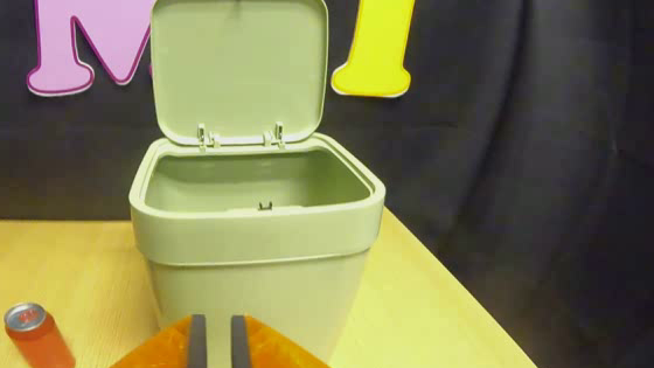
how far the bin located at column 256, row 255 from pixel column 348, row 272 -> 8.0 cm
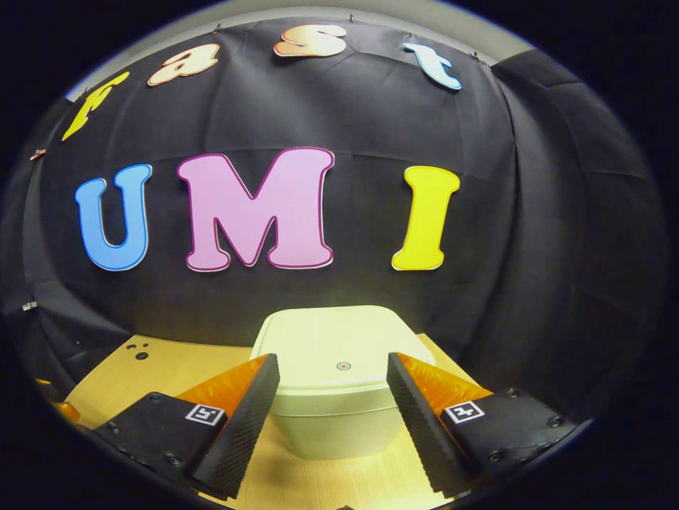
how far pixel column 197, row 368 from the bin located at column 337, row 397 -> 55.8 cm
